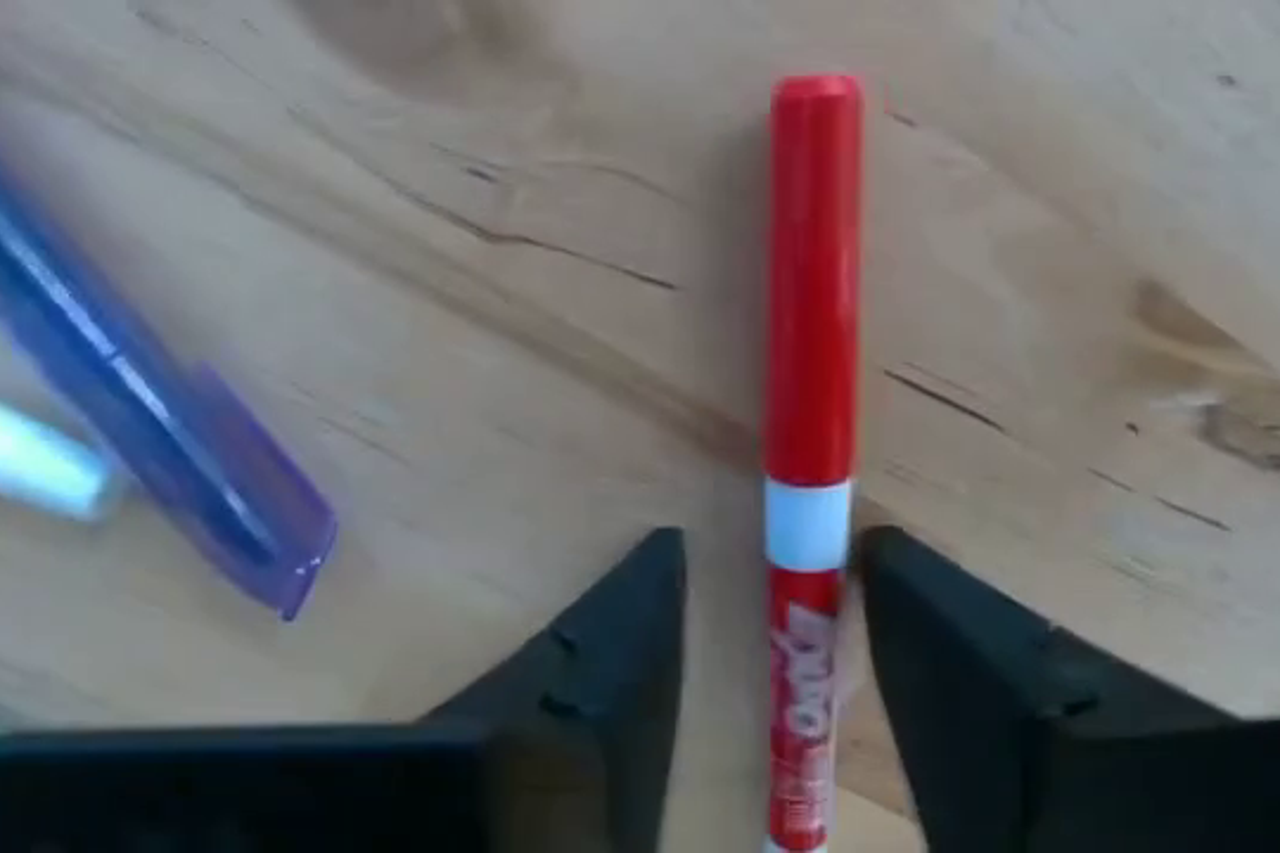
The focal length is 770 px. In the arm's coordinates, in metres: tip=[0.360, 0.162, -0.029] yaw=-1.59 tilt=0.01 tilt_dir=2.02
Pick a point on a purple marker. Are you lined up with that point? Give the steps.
Purple marker: at (141, 427)
Where the gripper would land: (783, 557)
Gap right in the picture ~ -0.068 m
Gap up in the picture ~ 0.029 m
Picture right, in the arm's axes = (cos(yaw), sin(yaw)) = (cos(-1.59), sin(-1.59)) = (-0.019, -1.000)
Picture up, in the arm's axes = (-sin(yaw), cos(yaw)) = (1.000, -0.019)
Move = gap right * picture right + gap up * picture up = -0.068 * (-0.019, -1.000) + 0.029 * (1.000, -0.019) = (0.030, 0.067) m
Goal = tip + move = (0.360, 0.162) + (0.030, 0.067) = (0.390, 0.229) m
Distance to move = sqrt(0.030**2 + 0.067**2) = 0.073 m
Lined up (within 0.02 m)? 0.073 >= 0.02, so no
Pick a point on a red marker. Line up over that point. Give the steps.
Red marker: at (811, 309)
Where the gripper would land: (783, 557)
Gap right in the picture ~ -0.001 m
Gap up in the picture ~ 0.041 m
Picture right, in the arm's axes = (cos(yaw), sin(yaw)) = (cos(-1.59), sin(-1.59)) = (-0.019, -1.000)
Picture up, in the arm's axes = (-sin(yaw), cos(yaw)) = (1.000, -0.019)
Move = gap right * picture right + gap up * picture up = -0.001 * (-0.019, -1.000) + 0.041 * (1.000, -0.019) = (0.041, 0.000) m
Goal = tip + move = (0.360, 0.162) + (0.041, 0.000) = (0.401, 0.162) m
Distance to move = sqrt(0.041**2 + 0.000**2) = 0.041 m
Lined up already (within 0.02 m)? 0.041 >= 0.02, so no
